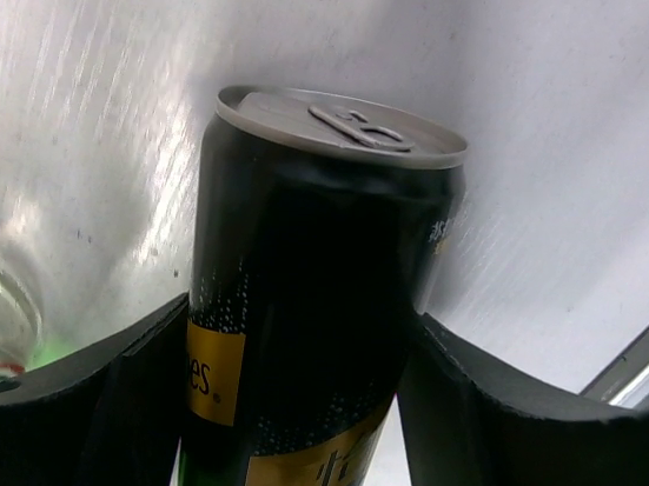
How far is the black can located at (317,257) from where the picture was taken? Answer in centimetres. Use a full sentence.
The distance between the camera and the black can located at (317,257) comes out to 8.6 cm.

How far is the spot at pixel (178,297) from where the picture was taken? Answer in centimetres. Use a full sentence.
The distance between the camera and the spot at pixel (178,297) comes out to 13.7 cm.

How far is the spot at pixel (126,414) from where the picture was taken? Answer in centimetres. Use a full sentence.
The distance between the camera and the spot at pixel (126,414) comes out to 8.6 cm.

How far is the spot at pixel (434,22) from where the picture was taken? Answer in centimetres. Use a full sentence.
The distance between the camera and the spot at pixel (434,22) comes out to 11.4 cm.

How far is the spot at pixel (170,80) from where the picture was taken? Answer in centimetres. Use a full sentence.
The distance between the camera and the spot at pixel (170,80) comes out to 12.0 cm.

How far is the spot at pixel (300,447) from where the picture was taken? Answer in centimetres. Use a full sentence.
The distance between the camera and the spot at pixel (300,447) comes out to 10.3 cm.

